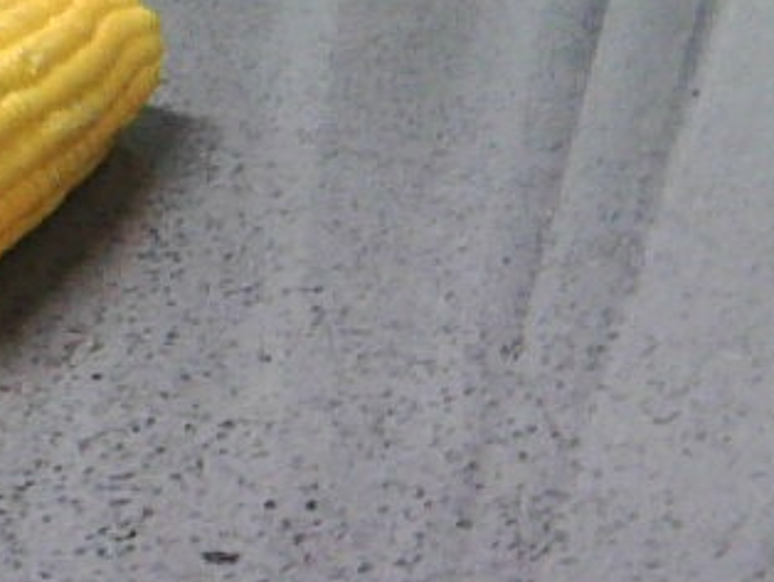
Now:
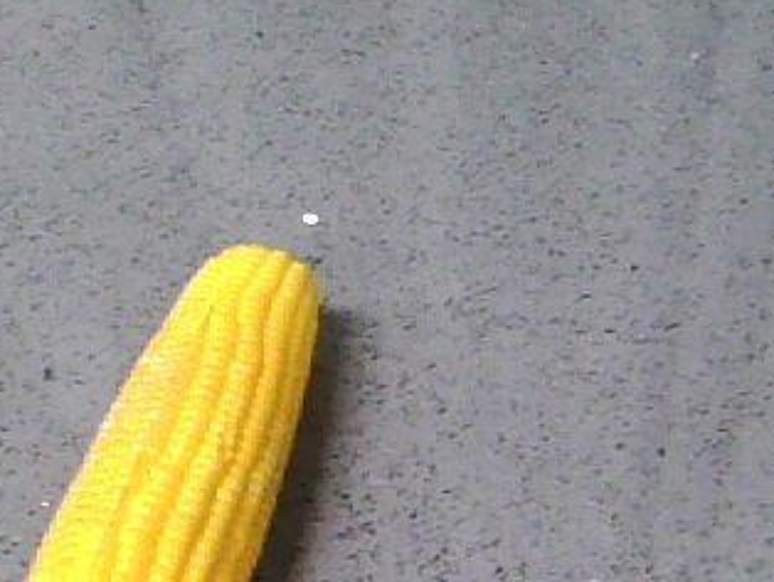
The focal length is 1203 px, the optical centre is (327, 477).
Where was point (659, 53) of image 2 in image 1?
[532, 35]
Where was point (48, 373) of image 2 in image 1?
out of view
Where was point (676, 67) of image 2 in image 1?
[547, 46]
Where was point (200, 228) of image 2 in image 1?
hidden
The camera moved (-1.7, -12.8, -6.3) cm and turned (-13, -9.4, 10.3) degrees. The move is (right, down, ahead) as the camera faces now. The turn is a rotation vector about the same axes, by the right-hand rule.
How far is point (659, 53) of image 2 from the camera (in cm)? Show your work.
In image 1: (532, 35)
Lens distortion: small
Corrected for the turn = (532, 35) rotated by (13, 9.4, -10.3) degrees = (658, -392)
Parallax in y = -392 - 53 = -445 px
Pixels from centre = -392 - 477 = -869 px
Depth = (focal length × move down - pixels from centre × move ahead) / parallax = (1203 × (-12.8) - (-869) × (-6.3)) / (-445) = (-15398.4 - 5474.7) / (-445) = -20873.1 / (-445) = 46.9 cm
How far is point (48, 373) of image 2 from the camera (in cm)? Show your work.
In image 1: out of view, so can't triangulate
Depth by eye ≈ 39.3 cm
